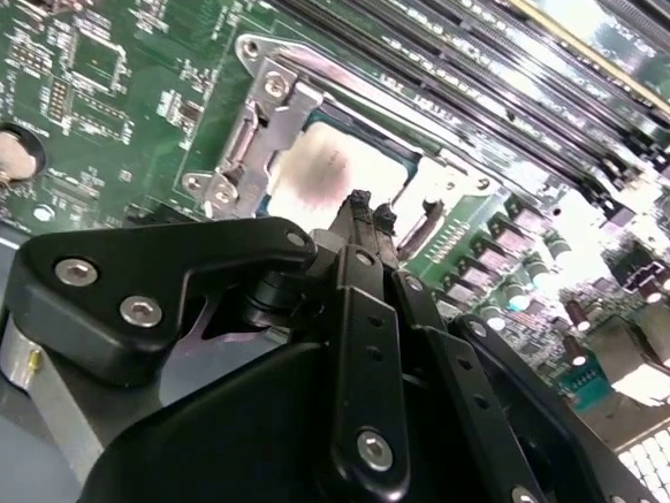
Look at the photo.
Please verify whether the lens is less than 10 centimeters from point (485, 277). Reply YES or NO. NO
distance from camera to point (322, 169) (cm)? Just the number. 16.2
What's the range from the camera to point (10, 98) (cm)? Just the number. 16.2
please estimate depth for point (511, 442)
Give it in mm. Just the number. 76
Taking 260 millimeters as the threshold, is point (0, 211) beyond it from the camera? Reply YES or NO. NO
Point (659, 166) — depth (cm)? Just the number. 14.6
